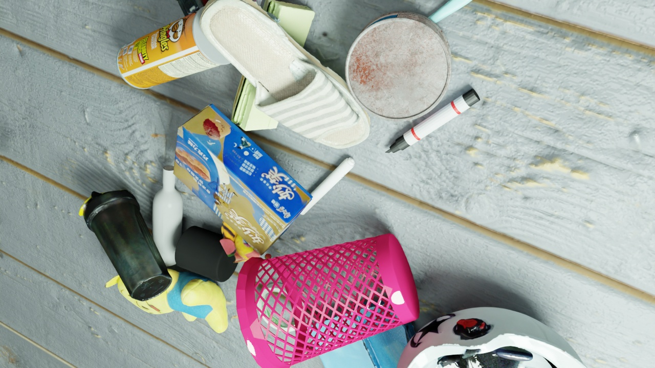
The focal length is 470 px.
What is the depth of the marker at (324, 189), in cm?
72.9
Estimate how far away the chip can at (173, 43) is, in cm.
67.3
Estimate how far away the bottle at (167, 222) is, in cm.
85.8
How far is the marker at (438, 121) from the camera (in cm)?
63.3
